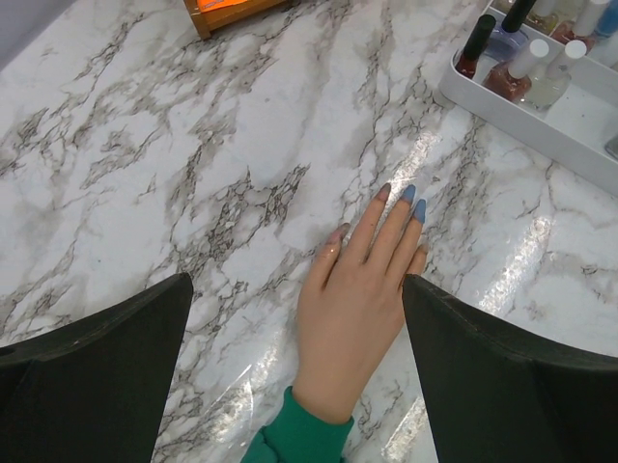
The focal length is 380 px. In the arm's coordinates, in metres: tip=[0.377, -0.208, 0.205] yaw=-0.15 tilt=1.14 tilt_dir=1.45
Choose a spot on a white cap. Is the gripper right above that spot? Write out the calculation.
White cap: at (537, 48)
Spot straight below the gripper: (316, 310)
Gap right in the picture ≈ 0.175 m
Gap up in the picture ≈ 0.192 m
Picture right, in the arm's axes = (cos(yaw), sin(yaw)) = (cos(-0.15), sin(-0.15)) = (0.989, -0.149)
Picture up, in the arm's axes = (-sin(yaw), cos(yaw)) = (0.149, 0.989)
Move = gap right · picture right + gap up · picture up = 0.175 · (0.989, -0.149) + 0.192 · (0.149, 0.989) = (0.202, 0.164) m
Target = tip + move = (0.377, -0.208) + (0.202, 0.164) = (0.579, -0.044) m
Distance to move = √(0.202² + 0.164²) = 0.260 m
Lined up (within 0.02 m)? 0.260 ≥ 0.02, so no
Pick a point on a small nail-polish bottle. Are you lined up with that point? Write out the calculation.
Small nail-polish bottle: at (477, 42)
Spot straight below the gripper: (316, 310)
Gap right in the picture ≈ 0.140 m
Gap up in the picture ≈ 0.217 m
Picture right, in the arm's axes = (cos(yaw), sin(yaw)) = (cos(-0.15), sin(-0.15)) = (0.989, -0.149)
Picture up, in the arm's axes = (-sin(yaw), cos(yaw)) = (0.149, 0.989)
Move = gap right · picture right + gap up · picture up = 0.140 · (0.989, -0.149) + 0.217 · (0.149, 0.989) = (0.171, 0.194) m
Target = tip + move = (0.377, -0.208) + (0.171, 0.194) = (0.548, -0.014) m
Distance to move = √(0.171² + 0.194²) = 0.259 m
Lined up (within 0.02 m)? 0.259 ≥ 0.02, so no
